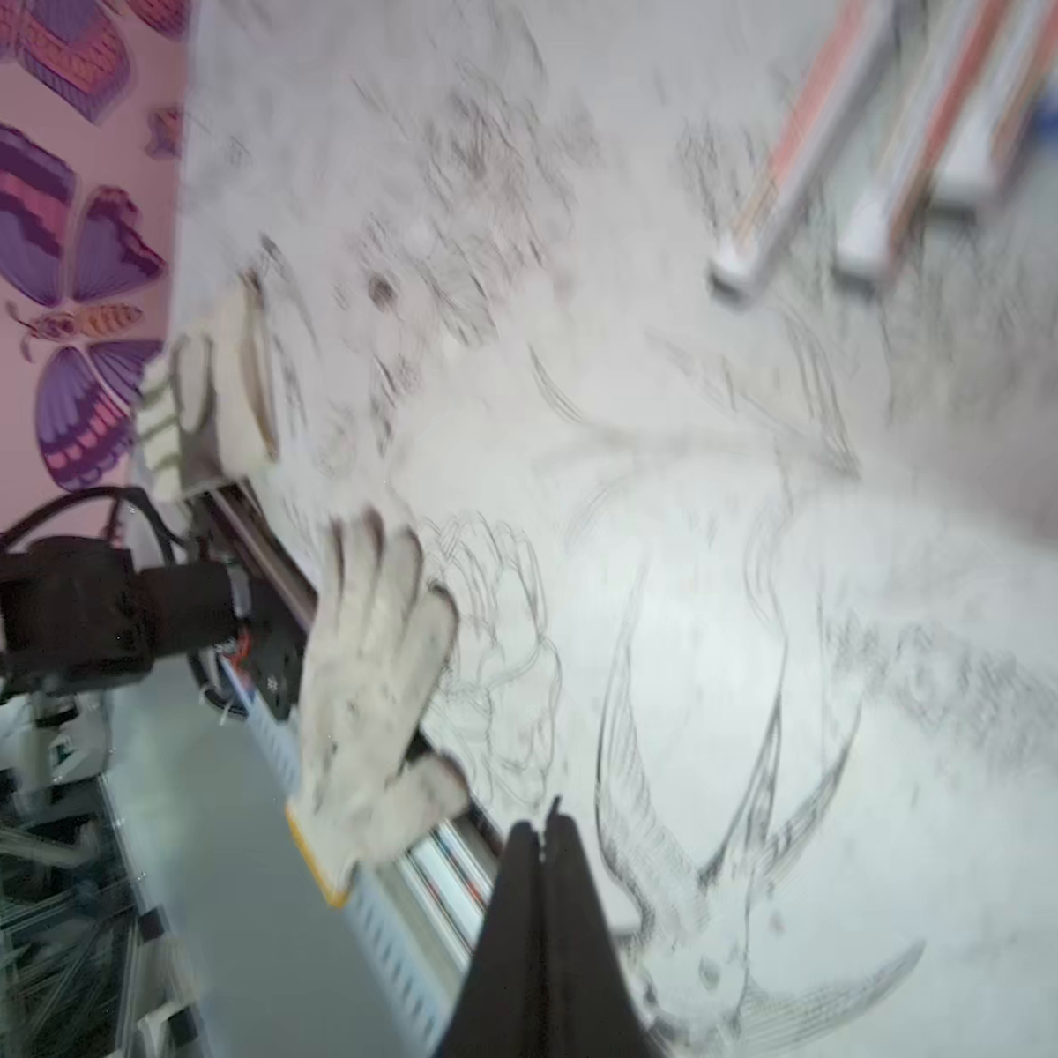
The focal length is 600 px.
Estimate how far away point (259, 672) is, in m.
0.431
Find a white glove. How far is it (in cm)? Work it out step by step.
Pixel: (368, 806)
Opposite edges: (370, 864), (407, 530)
Span in the image = sqrt((407 - 370)^2 + (864 - 530)^2) = 336 px
Real span: about 18.2 cm
Distance from the camera = focal length * real span / span in the image = 600 * 18.2 / 336 = 32.5 cm
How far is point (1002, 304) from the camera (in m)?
0.145
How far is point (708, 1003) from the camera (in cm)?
21.3
